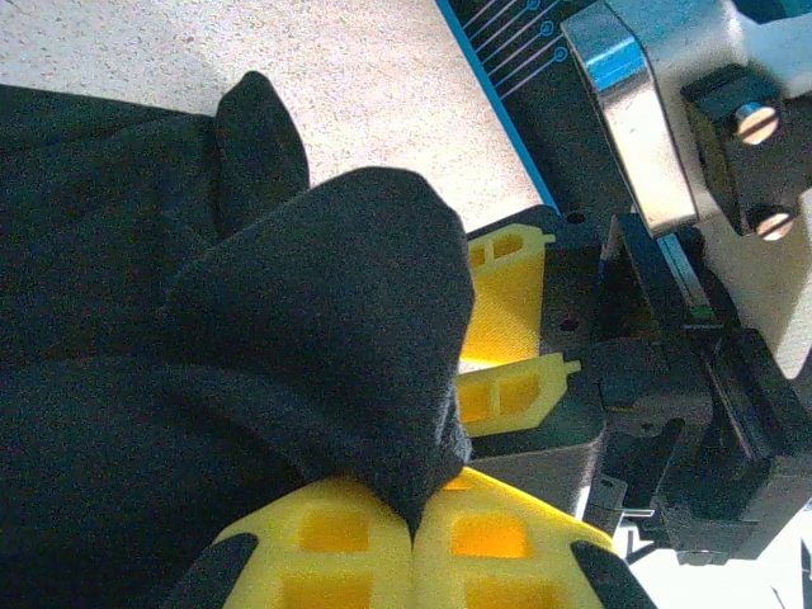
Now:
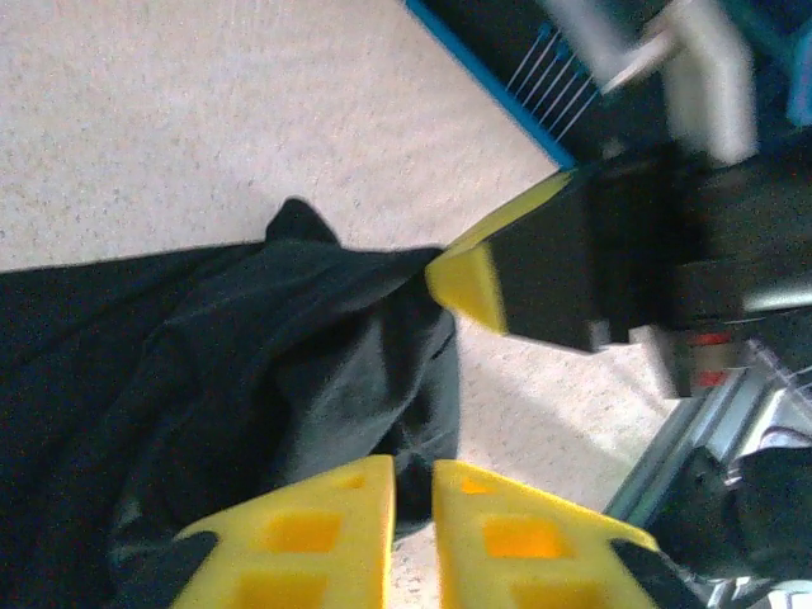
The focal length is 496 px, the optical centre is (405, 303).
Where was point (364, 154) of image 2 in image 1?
[324, 48]
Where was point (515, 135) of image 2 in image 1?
[469, 79]
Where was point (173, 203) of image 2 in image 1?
[83, 32]
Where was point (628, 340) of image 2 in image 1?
moved
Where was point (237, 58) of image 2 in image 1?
out of view
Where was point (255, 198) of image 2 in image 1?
[195, 65]
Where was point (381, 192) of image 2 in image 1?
[338, 98]
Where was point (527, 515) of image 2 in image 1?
on the gripper
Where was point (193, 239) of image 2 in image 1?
[111, 89]
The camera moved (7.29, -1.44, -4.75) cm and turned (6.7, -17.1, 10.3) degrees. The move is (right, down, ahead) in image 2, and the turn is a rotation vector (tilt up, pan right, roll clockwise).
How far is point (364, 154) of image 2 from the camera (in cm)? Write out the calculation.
Match in image 1: (324, 48)
Lens distortion: small
Without the rotation = (324, 48) rotated by (-6.7, 17.1, -10.3) degrees = (436, 125)
Disparity in x = 436 - 364 = 72 px
Pixels from centre = 436 - 405 = 31 px
Depth = (focal length * move right - pixels from centre * move ahead) / disparity = (496 * 7.29 - 31 * (-4.75)) / 72 = (3615.84 - (-147.25)) / 72 = 3763.09 / 72 = 52.3 cm
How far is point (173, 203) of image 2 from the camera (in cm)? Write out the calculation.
Match in image 1: (83, 32)
Lens distortion: small
Without the rotation = (83, 32) rotated by (-6.7, 17.1, -10.3) degrees = (243, 171)
Disparity in x = 243 - 173 = 70 px
Pixels from centre = 243 - 405 = -162 px
Depth = (focal length * move right - pixels from centre * move ahead) / disparity = (496 * 7.29 - (-162) * (-4.75)) / 70 = (3615.84 - 769.5) / 70 = 2846.34 / 70 = 40.7 cm
